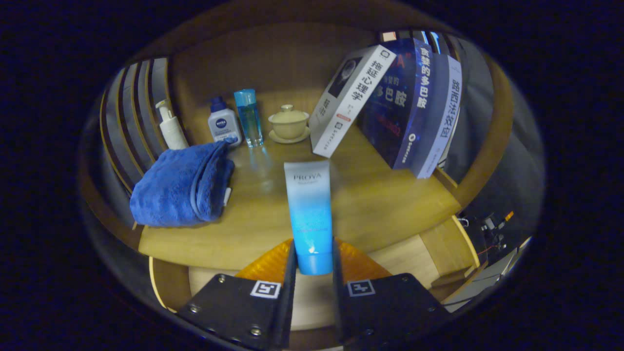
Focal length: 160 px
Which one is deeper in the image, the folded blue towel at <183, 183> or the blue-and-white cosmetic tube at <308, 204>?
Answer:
folded blue towel
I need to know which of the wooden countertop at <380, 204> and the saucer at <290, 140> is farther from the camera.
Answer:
saucer
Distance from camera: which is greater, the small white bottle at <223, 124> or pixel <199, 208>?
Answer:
small white bottle at <223, 124>
